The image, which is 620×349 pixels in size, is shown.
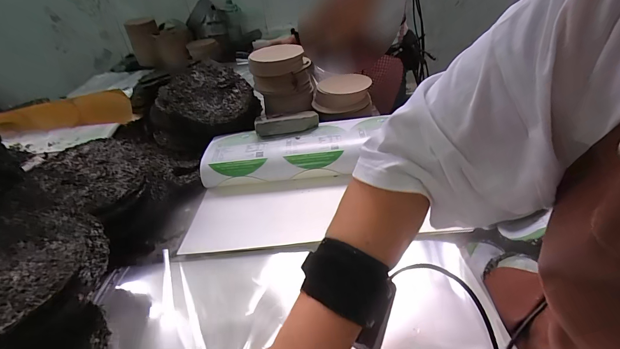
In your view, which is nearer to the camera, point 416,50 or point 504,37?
point 504,37

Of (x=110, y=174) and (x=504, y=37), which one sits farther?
(x=110, y=174)

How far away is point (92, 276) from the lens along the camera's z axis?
1.410 ft

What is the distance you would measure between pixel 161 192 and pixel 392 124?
51.2cm

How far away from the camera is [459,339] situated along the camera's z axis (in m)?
0.379

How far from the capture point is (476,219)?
28.4cm

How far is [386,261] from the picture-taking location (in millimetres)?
284

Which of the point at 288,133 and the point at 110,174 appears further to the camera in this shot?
the point at 288,133

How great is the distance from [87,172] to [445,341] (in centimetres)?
65.1

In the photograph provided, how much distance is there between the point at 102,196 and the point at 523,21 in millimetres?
619

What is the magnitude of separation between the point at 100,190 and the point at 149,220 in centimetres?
9.7

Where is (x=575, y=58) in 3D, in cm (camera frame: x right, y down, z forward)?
(15.1, -6.6, 18.1)

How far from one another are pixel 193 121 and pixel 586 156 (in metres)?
0.742

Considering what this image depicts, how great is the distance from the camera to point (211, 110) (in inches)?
31.12

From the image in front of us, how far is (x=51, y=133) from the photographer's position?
90.5 cm

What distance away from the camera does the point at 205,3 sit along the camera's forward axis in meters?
1.729

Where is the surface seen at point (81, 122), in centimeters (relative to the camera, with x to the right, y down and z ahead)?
(-73.5, -16.9, 102.3)

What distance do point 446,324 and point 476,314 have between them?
1.48 inches

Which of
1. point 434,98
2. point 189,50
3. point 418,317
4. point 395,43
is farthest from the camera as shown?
point 189,50

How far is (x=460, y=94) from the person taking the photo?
0.245 m

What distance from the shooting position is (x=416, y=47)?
3.578ft

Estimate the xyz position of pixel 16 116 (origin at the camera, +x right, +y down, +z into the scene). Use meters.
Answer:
(-0.894, -0.176, 0.967)

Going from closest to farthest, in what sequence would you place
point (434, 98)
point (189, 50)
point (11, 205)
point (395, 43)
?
point (434, 98) < point (11, 205) < point (395, 43) < point (189, 50)
